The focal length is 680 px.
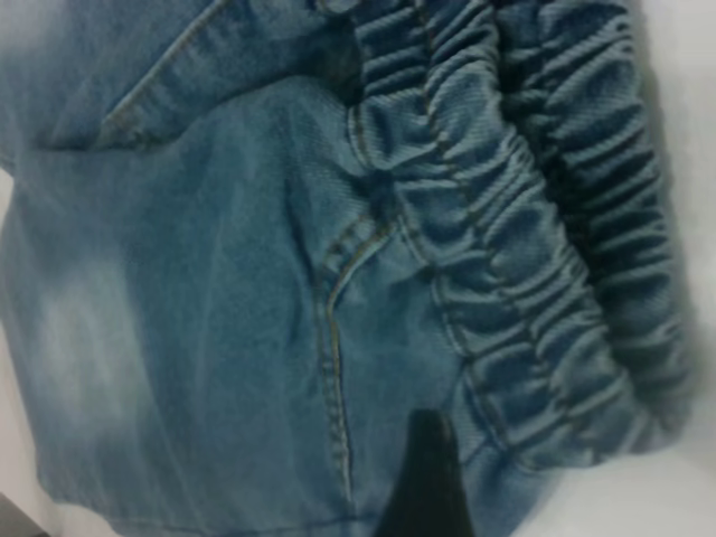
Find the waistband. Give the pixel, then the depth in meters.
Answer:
[526,257], 0.150 meters

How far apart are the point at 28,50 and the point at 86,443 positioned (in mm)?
252

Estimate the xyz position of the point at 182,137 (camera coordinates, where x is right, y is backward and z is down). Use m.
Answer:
(-0.066, -0.267, -0.054)

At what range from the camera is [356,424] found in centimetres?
22.2

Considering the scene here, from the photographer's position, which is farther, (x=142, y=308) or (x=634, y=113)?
(x=142, y=308)

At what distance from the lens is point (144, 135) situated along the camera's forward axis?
292 mm

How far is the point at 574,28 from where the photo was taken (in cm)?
14.2

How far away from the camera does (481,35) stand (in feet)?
0.497

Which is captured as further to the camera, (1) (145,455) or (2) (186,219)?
(1) (145,455)

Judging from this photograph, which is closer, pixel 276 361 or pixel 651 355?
pixel 651 355

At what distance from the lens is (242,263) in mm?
242

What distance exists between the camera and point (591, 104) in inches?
5.58

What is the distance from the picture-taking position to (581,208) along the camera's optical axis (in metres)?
0.148

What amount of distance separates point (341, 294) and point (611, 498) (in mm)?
91

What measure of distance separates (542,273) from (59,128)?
31.5cm

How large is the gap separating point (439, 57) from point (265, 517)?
0.212 metres

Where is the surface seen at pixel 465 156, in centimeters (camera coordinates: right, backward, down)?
(2.6, -15.3, -2.7)

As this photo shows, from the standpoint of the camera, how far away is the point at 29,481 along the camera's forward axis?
67.2cm
